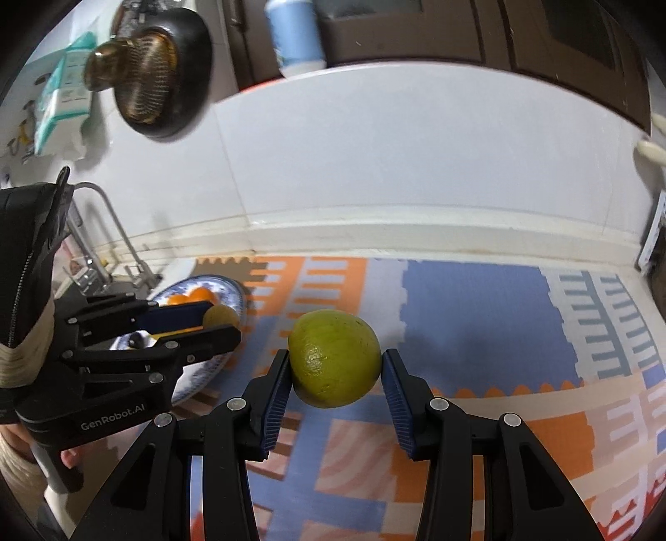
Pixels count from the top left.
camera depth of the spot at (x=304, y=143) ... 282 mm
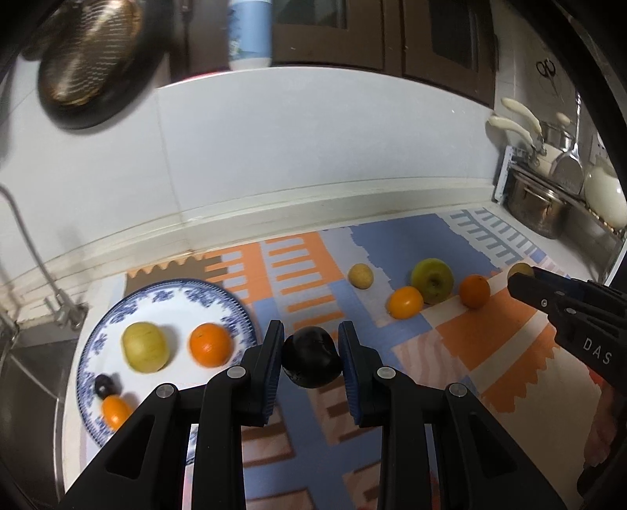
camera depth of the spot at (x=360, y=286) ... 260 mm
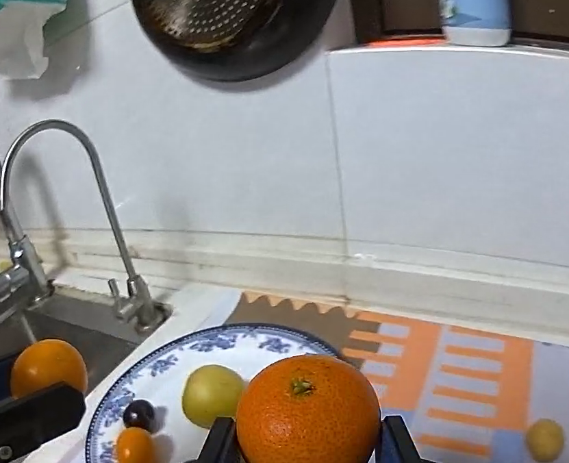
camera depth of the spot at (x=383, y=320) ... 375 mm
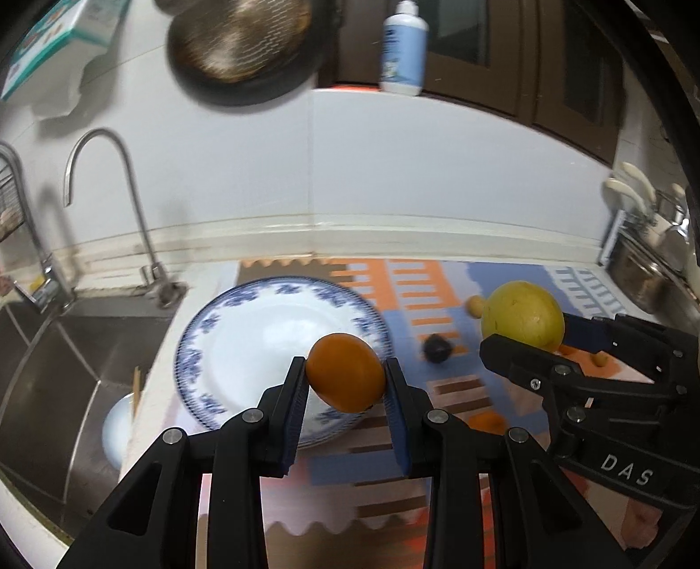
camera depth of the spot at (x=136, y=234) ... 355 mm
